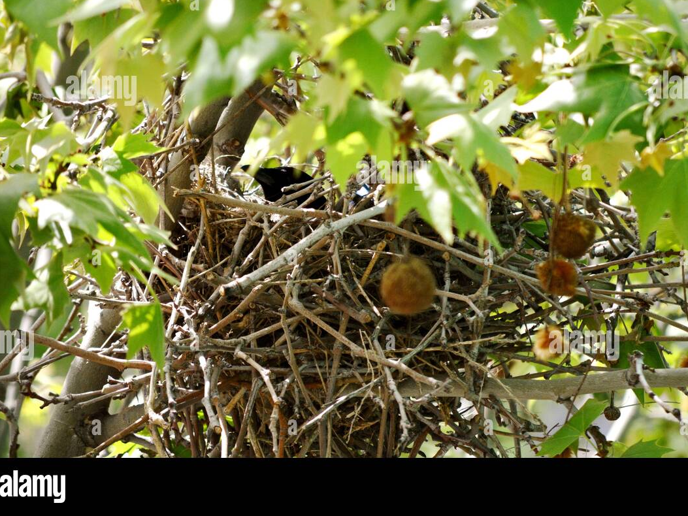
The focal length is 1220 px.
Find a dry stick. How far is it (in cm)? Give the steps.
Position in the image: (294, 253)
Edges: (209, 300), (387, 202)
Size in the image = √((387 - 209)² + (300 - 202)²) = 203 px
Actual size ≈ 12.4 cm
Distance from the camera = focal length × actual size / size in the image = 1220 × 12.4 / 203 = 74.5 cm
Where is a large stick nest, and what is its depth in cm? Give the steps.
Position in the image: (351, 338)
Edges: (168, 351), (643, 304)
Size in the image = √((643 - 168)² + (351 - 304)²) = 477 px
Actual size ≈ 31.2 cm
Distance from the camera = focal length × actual size / size in the image = 1220 × 31.2 / 477 = 79.8 cm
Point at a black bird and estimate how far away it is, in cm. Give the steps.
Position in the image: (283, 181)
Edges: (241, 167), (326, 201)
Size in the image = √((326 - 241)² + (201 - 167)²) = 92 px
Actual size ≈ 6.6 cm
Distance from the camera = focal length × actual size / size in the image = 1220 × 6.6 / 92 = 87.5 cm
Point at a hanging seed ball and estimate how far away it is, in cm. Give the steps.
Position in the image: (408, 286)
Edges: (399, 314), (417, 258)
Size in the image = √((417 - 399)² + (314 - 258)²) = 59 px
Actual size ≈ 3.3 cm
Distance from the camera = focal length × actual size / size in the image = 1220 × 3.3 / 59 = 68.2 cm
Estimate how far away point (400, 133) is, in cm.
55.0
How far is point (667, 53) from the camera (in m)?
0.620
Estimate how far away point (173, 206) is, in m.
0.867
